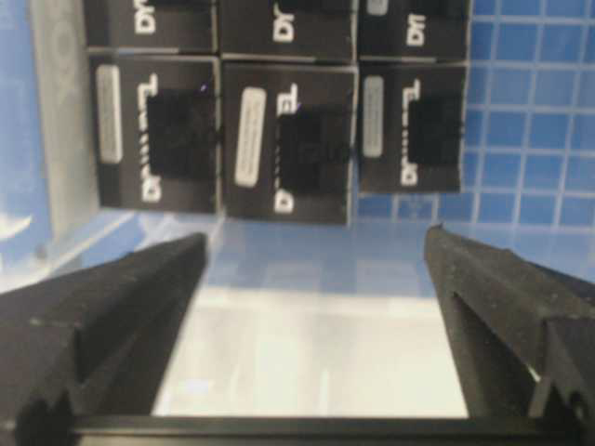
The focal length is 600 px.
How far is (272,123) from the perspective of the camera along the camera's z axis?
22.1 cm

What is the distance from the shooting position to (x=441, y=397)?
372 millimetres

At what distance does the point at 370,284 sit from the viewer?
34.0 cm

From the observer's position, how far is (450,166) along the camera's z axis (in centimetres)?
27.5

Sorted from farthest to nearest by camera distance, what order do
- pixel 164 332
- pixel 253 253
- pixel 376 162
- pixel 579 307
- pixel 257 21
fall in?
1. pixel 253 253
2. pixel 376 162
3. pixel 257 21
4. pixel 164 332
5. pixel 579 307

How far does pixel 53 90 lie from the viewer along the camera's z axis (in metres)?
0.209

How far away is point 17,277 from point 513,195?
0.253m

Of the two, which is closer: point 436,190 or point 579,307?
point 579,307

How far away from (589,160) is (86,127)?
255mm

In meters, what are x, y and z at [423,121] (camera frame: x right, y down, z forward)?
(0.058, -0.049, 0.269)

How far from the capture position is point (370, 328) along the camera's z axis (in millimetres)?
362

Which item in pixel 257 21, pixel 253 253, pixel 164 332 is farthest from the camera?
pixel 253 253

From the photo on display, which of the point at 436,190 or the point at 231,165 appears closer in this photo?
the point at 231,165

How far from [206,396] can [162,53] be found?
22.6 cm

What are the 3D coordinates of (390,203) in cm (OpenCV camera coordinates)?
(5.4, -1.5, 33.8)

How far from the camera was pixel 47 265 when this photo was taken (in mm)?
217

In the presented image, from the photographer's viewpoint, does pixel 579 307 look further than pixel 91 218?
No

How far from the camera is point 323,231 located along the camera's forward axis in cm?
34.8

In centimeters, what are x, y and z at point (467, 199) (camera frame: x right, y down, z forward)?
(9.6, -1.8, 33.5)

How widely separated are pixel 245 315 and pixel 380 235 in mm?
92

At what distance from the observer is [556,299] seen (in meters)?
0.097

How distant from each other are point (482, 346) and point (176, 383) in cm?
27.4
